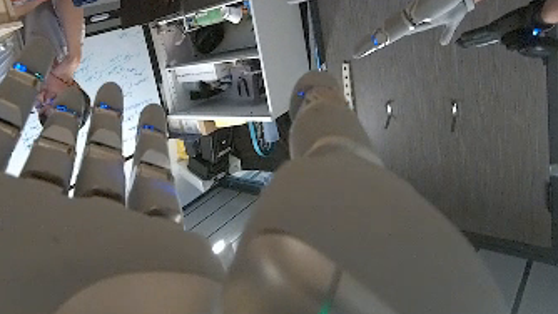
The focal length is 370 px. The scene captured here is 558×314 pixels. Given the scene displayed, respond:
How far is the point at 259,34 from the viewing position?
2.063m

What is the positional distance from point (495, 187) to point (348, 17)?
1.179 meters

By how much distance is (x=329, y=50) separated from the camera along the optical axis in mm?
2577

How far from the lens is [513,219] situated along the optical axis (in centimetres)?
246.2

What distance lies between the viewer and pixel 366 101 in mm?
2569

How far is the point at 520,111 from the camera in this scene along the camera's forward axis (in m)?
2.227

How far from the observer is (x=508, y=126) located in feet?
7.462

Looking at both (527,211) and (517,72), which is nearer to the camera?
(517,72)

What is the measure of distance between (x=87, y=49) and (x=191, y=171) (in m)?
1.181

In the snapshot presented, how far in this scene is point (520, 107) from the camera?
2.220 meters

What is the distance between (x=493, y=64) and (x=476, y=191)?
0.676 m

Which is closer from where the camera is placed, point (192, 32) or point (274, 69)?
point (274, 69)

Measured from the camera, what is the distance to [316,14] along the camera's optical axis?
8.188ft

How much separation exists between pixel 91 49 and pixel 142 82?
42.0 centimetres

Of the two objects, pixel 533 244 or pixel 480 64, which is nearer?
pixel 480 64

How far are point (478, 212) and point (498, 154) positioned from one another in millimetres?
354

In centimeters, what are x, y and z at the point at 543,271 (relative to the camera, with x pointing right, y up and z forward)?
(134.6, -54.1, 253.2)

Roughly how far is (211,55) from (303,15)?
0.665 m

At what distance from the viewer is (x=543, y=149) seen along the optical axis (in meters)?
2.252

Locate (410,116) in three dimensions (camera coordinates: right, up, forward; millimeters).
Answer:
(733, 241, 2486)

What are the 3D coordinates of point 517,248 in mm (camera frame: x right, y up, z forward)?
(1224, -432, 2512)
